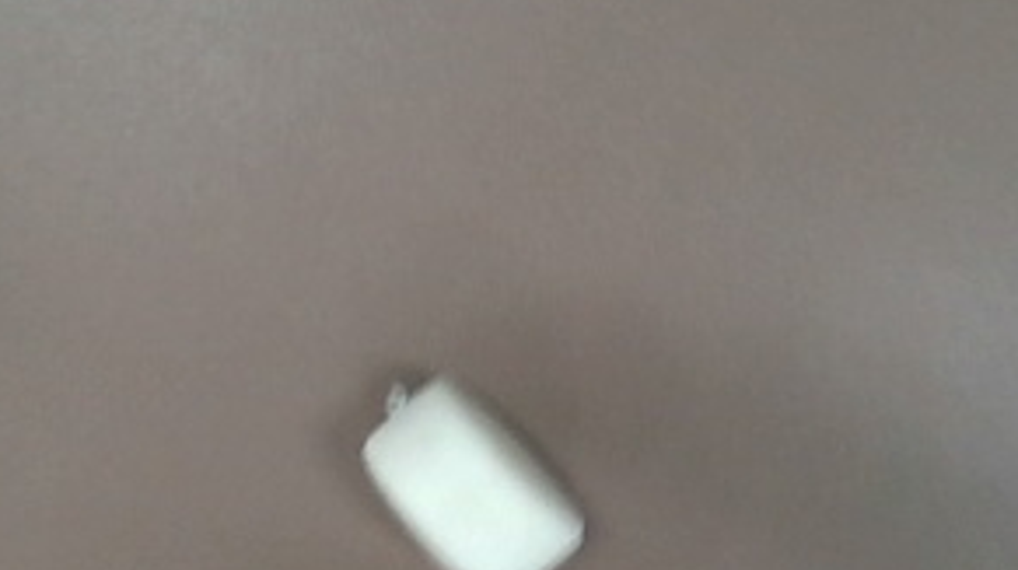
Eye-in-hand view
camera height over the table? Around 15.5 in.
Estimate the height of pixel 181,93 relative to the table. Around 0.0 in.
